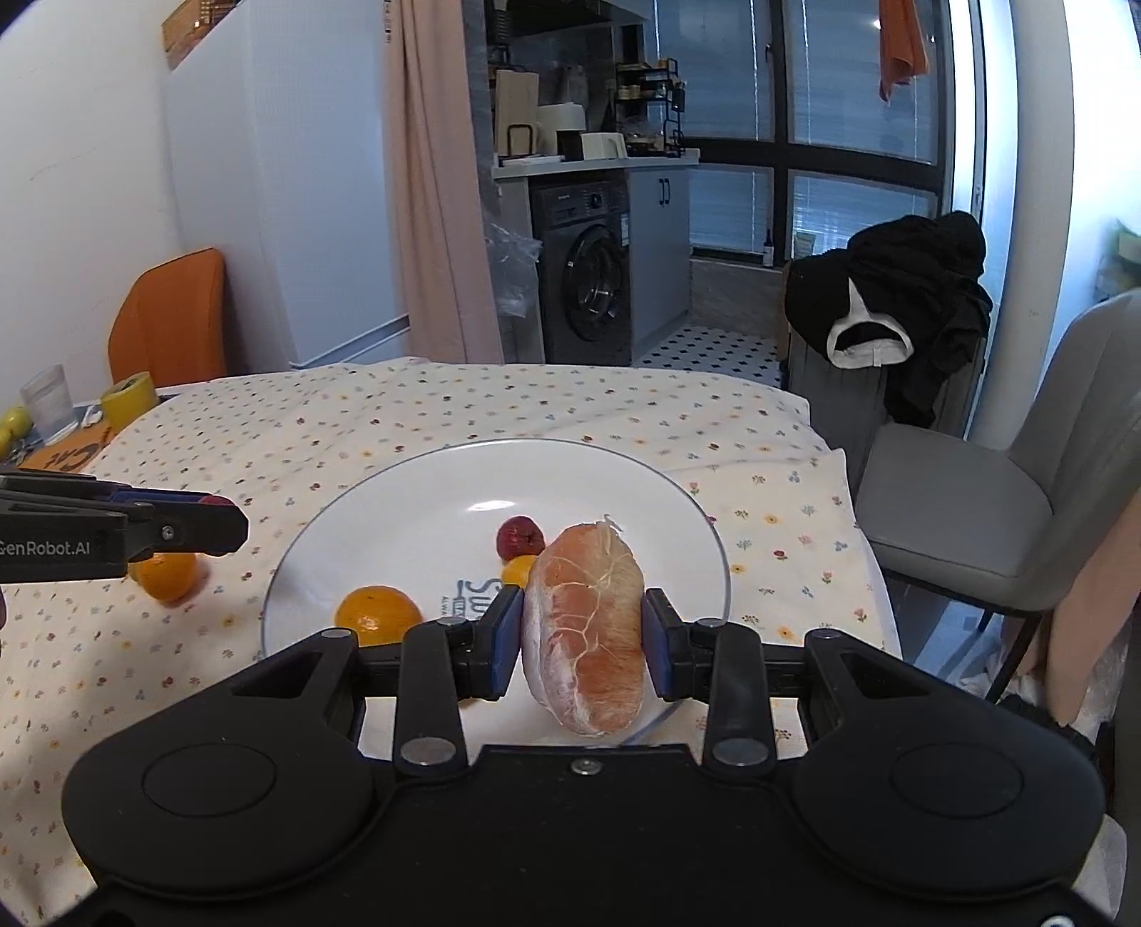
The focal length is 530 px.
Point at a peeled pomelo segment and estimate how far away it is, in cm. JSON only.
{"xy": [585, 627], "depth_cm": 11.9}
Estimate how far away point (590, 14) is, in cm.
158.3
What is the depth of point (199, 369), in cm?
92.1
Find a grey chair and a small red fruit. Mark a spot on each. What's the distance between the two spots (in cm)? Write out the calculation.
Grey chair: at (998, 512), depth ≈ 71.8 cm
Small red fruit: at (520, 535), depth ≈ 25.6 cm
Gap in the image plane ≈ 74.6 cm
Depth gap = 71.8 − 25.6 = 46.2 cm
Straight-line distance = √(gap in the image plane² + depth gap²) = √(74.6² + 46.2²) = 87.7 cm
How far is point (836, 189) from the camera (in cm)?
208.3
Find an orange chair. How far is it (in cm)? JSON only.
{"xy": [166, 317], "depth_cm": 93.8}
